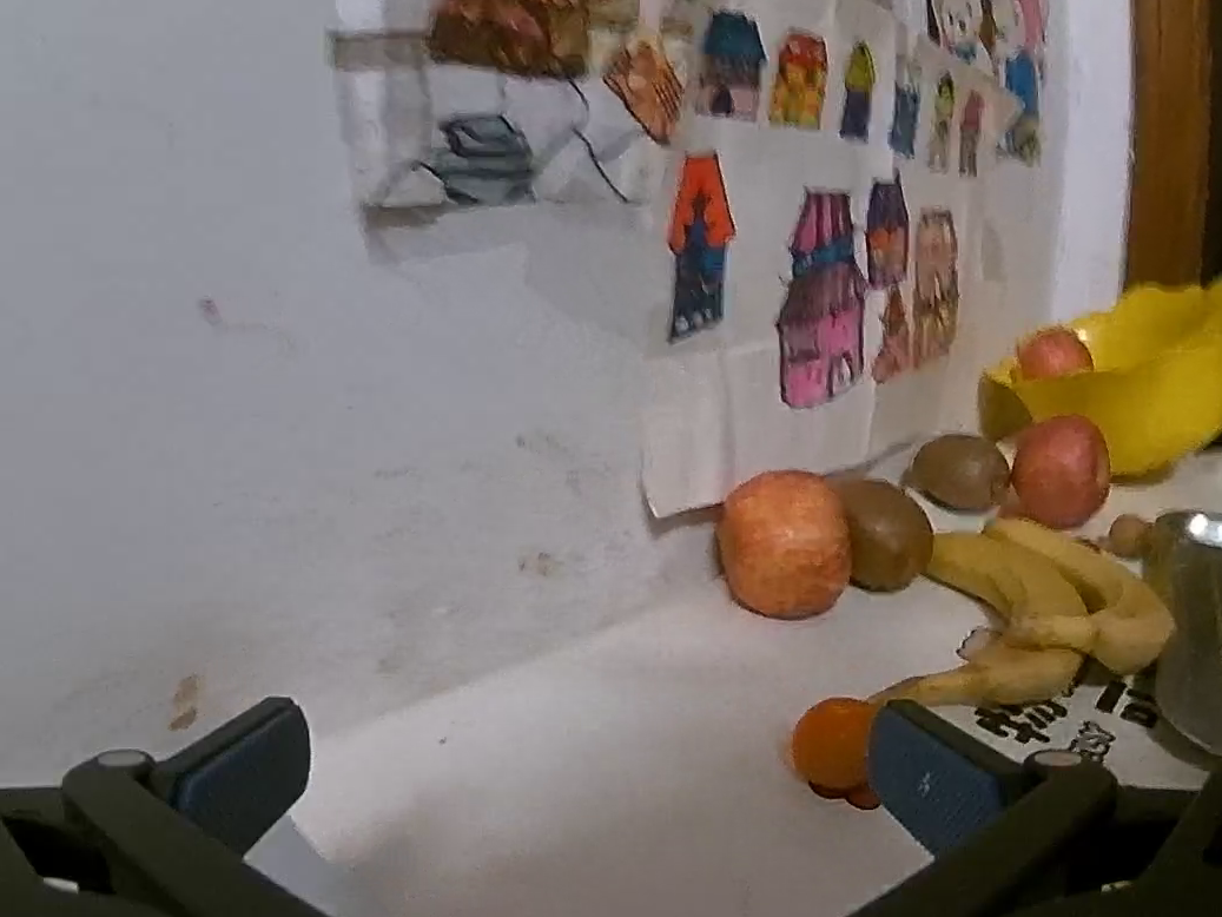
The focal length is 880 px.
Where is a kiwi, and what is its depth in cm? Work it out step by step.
Position in the image: (891, 535)
Edge pixels: (879, 480), (898, 590)
Size in pixels = √((898 - 879)² + (590 - 480)²) = 112 px
True size ≈ 5.4 cm
Depth = focal length · true size / size in pixels = 880 · 5.4 / 112 = 42.4 cm
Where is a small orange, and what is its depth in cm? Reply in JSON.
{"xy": [832, 733], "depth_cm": 27.1}
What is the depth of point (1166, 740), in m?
0.29
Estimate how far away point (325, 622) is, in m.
0.28
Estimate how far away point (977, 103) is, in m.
0.53
